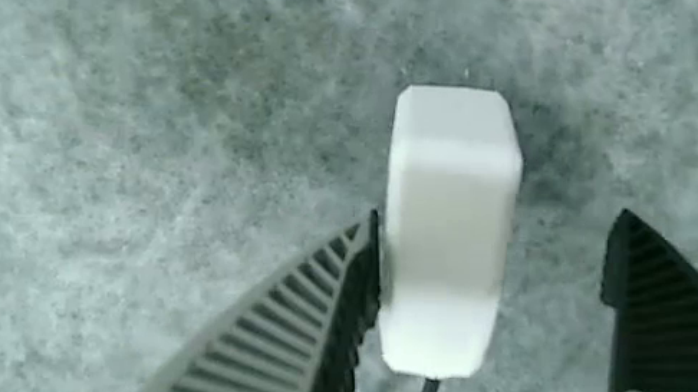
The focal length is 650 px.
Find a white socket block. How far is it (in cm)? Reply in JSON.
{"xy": [448, 213], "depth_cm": 10.5}
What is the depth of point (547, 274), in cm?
13.5
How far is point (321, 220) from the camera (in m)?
0.135
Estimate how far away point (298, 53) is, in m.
0.124
